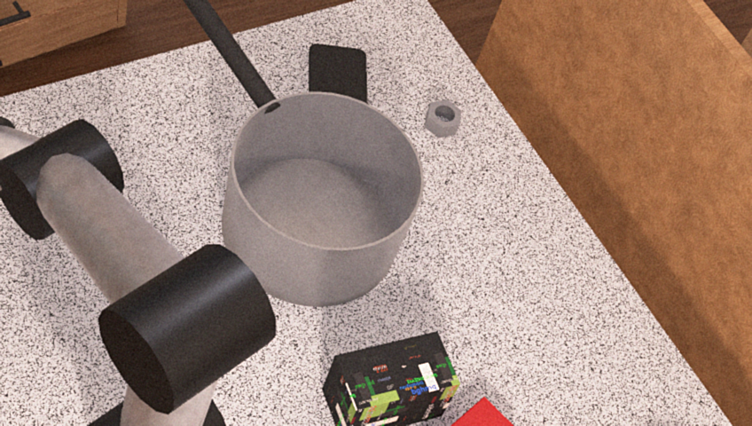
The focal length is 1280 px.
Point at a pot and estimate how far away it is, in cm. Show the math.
Pixel: (314, 186)
Edges: (231, 157), (401, 129)
Size in pixels = sqrt((401 - 231)^2 + (157 - 129)^2) = 172 px
Actual size: about 18.3 cm
Distance = focal length * actual size / size in pixels = 1280 * 18.3 / 172 = 136.2 cm
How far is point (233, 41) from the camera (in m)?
1.359
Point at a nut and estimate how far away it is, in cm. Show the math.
Pixel: (445, 112)
Edges: (425, 116), (459, 121)
Size in pixels = sqrt((459 - 425)^2 + (121 - 116)^2) = 34 px
Actual size: about 4.1 cm
Distance = focal length * actual size / size in pixels = 1280 * 4.1 / 34 = 154.4 cm
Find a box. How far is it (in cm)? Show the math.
Pixel: (391, 383)
Edges: (326, 400), (454, 370)
Size in pixels = sqrt((454 - 326)^2 + (400 - 370)^2) = 131 px
Actual size: about 13.1 cm
Distance = focal length * actual size / size in pixels = 1280 * 13.1 / 131 = 128.0 cm
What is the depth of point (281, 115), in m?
1.370
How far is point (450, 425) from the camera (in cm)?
130.0
